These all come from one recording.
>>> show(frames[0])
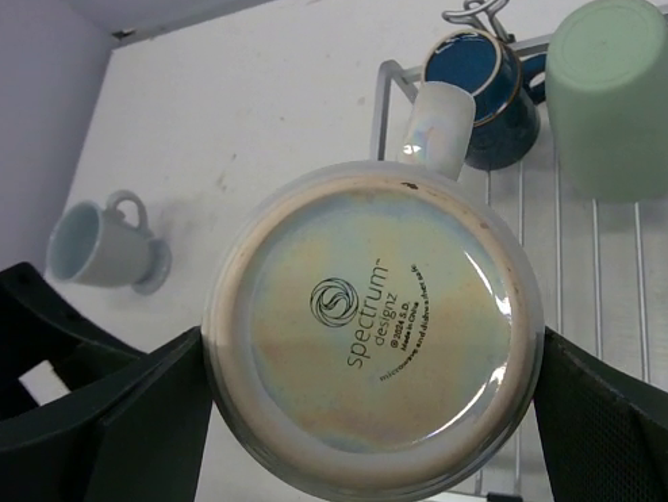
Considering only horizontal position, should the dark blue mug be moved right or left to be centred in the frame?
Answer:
Left.
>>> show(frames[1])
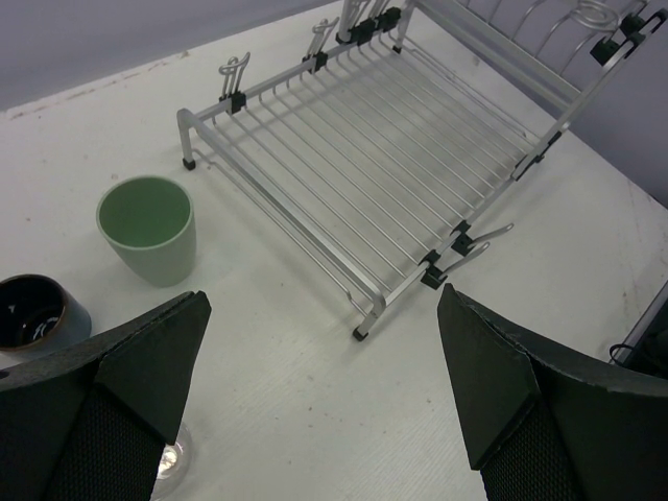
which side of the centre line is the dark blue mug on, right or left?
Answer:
Left.
